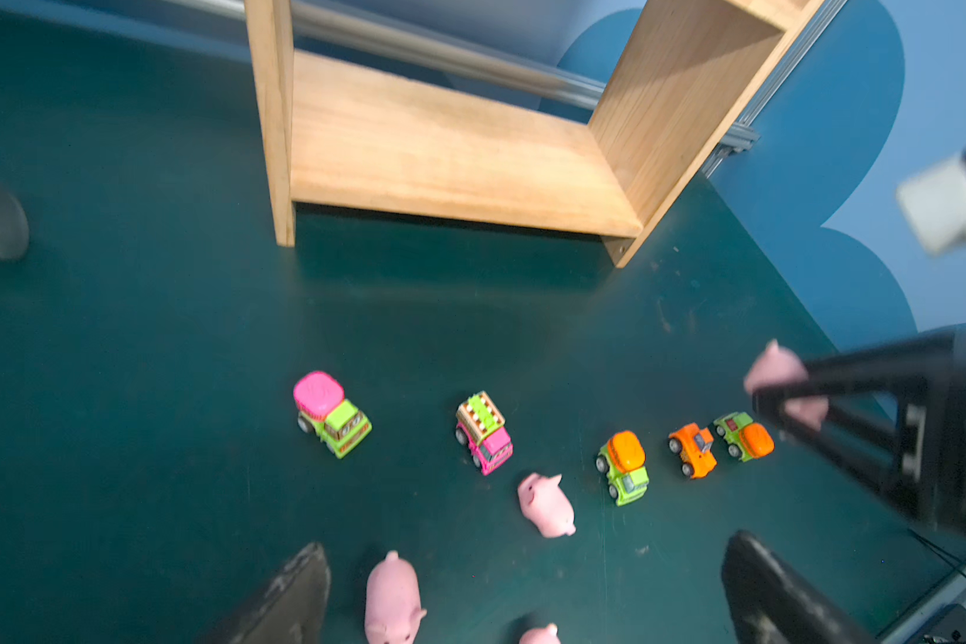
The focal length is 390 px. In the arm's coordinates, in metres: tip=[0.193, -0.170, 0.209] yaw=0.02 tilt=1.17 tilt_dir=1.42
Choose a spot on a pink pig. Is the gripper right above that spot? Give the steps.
Pink pig: at (396, 613)
Going straight down, the gripper lands at: (404, 621)
Error right in the image ≈ -0.005 m
Error up in the image ≈ 0.003 m
Image right, in the arm's axes = (cos(yaw), sin(yaw)) = (cos(0.02), sin(0.02)) = (1.000, 0.020)
Image up, in the arm's axes = (-sin(yaw), cos(yaw)) = (-0.020, 1.000)
Move = error right × image right + error up × image up = -0.005 × (1.000, 0.020) + 0.003 × (-0.020, 1.000) = (-0.005, 0.003) m
Goal = tip + move = (0.193, -0.170) + (-0.005, 0.003) = (0.188, -0.167) m
Distance to move = √((-0.005)² + 0.003²) = 0.006 m
Lined up (within 0.02 m)? 0.006 < 0.02, so yes
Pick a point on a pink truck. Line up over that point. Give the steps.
Pink truck: at (478, 432)
Going straight down, the gripper lands at: (404, 621)
Error right in the image ≈ 0.034 m
Error up in the image ≈ 0.107 m
Image right, in the arm's axes = (cos(yaw), sin(yaw)) = (cos(0.02), sin(0.02)) = (1.000, 0.020)
Image up, in the arm's axes = (-sin(yaw), cos(yaw)) = (-0.020, 1.000)
Move = error right × image right + error up × image up = 0.034 × (1.000, 0.020) + 0.107 × (-0.020, 1.000) = (0.032, 0.108) m
Goal = tip + move = (0.193, -0.170) + (0.032, 0.108) = (0.225, -0.062) m
Distance to move = √(0.032² + 0.108²) = 0.113 m
Lined up already (within 0.02 m)? 0.113 ≥ 0.02, so no
